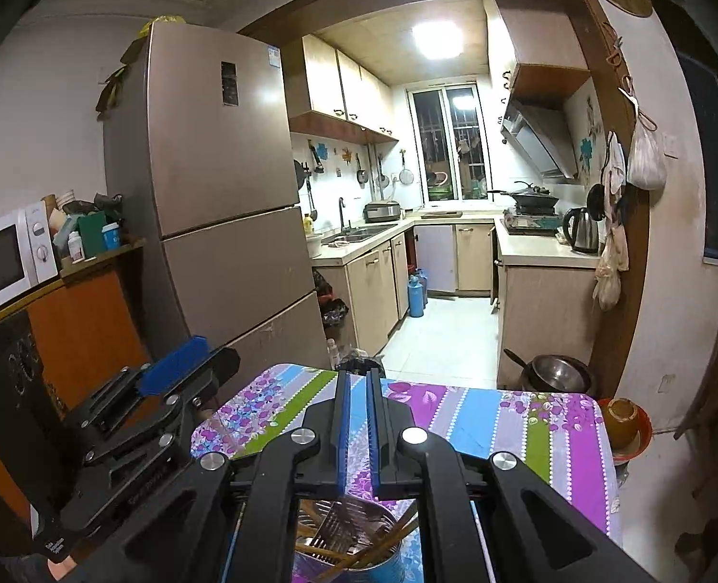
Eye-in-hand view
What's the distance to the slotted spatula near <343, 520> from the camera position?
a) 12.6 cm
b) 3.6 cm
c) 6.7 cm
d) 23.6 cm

d)

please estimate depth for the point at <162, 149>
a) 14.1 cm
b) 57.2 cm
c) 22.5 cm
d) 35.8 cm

b)

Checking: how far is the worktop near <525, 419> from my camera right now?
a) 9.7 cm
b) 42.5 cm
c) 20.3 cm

b)

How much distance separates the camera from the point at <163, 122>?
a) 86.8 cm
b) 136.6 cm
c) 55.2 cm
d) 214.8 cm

c)

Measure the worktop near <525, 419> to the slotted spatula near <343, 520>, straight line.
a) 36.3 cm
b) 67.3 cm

a)

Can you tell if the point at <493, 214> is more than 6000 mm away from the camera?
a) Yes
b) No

b)

